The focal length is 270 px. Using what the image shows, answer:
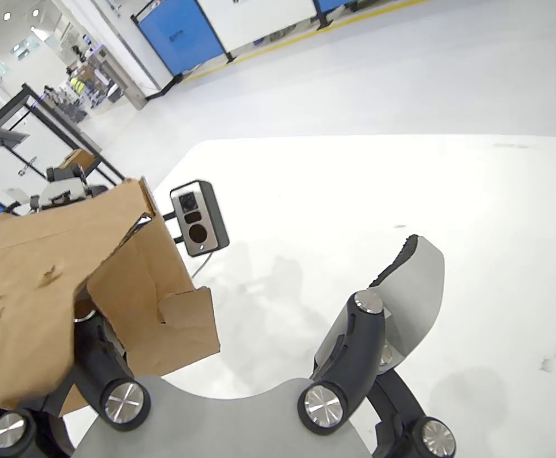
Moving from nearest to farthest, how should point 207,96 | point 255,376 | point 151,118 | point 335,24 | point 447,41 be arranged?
point 255,376 < point 447,41 < point 335,24 < point 207,96 < point 151,118

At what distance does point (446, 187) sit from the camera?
0.314 metres

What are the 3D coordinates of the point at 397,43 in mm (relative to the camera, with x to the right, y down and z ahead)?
(813, -1263, 1849)

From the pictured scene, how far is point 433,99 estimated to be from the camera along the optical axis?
4.556ft

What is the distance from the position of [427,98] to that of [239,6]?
245.2 cm

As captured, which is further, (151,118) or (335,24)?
(151,118)

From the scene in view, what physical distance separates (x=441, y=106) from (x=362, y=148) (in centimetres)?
122.6

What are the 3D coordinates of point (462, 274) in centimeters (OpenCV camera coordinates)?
(16.3, 4.2, 25.6)

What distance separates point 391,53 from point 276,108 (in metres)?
0.862

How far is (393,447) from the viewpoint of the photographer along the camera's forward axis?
0.070m

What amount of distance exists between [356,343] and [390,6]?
9.954 feet

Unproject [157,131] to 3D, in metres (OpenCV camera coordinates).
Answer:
(-1.522, -1.190, 3.060)

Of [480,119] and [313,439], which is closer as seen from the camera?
[313,439]

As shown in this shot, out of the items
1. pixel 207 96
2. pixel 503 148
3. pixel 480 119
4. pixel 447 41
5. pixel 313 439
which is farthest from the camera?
pixel 207 96

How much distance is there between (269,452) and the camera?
51 mm

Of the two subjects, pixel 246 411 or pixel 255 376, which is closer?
pixel 246 411

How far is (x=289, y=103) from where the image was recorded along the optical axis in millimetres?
2045

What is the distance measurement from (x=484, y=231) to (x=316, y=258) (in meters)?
0.167

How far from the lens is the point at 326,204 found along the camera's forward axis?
378mm

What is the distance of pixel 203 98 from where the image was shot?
119.50 inches

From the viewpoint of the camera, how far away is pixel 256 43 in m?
3.212

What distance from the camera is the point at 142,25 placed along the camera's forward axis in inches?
126.71

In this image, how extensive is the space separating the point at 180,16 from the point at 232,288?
391.2 centimetres
